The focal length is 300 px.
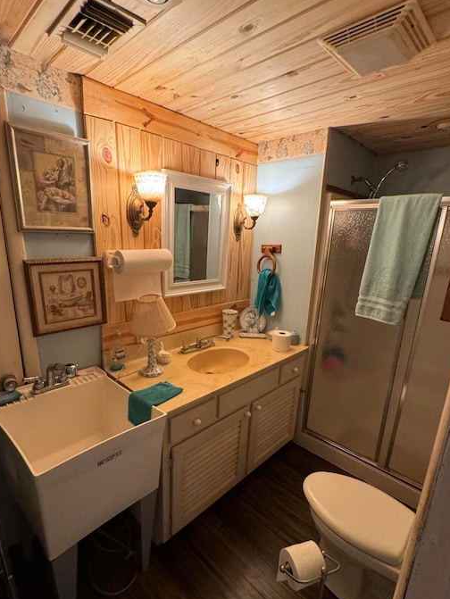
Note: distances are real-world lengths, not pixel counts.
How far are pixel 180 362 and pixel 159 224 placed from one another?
804 mm

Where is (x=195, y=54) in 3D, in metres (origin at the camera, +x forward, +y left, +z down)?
(1.15, 0.11, -0.87)

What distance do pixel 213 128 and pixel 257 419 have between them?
1779 mm

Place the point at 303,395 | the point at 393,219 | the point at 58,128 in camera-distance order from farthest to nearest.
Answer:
the point at 303,395, the point at 393,219, the point at 58,128

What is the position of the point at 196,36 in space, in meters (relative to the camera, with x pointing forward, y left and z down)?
(1.04, 0.10, -0.85)

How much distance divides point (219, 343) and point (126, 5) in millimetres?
1630

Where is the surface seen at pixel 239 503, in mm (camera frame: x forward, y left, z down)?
(1667, -83, 1201)

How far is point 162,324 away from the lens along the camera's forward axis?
1.48 m

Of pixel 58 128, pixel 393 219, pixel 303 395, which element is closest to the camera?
pixel 58 128

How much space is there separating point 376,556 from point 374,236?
1513 mm

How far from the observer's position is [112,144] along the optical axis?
148 centimetres

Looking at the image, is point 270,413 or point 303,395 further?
point 303,395

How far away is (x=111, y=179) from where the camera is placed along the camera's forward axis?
150 cm

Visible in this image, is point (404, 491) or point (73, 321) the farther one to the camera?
point (404, 491)

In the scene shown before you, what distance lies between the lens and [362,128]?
1.92 m

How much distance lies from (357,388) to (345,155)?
1.53m

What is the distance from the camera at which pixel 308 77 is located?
4.26 feet

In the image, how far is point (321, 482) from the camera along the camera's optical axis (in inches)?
52.1

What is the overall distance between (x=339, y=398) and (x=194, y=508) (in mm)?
1179

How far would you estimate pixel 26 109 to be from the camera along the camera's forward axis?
1.23m

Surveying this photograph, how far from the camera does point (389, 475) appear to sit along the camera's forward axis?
184cm

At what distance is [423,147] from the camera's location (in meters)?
2.23

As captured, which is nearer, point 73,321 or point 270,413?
point 73,321
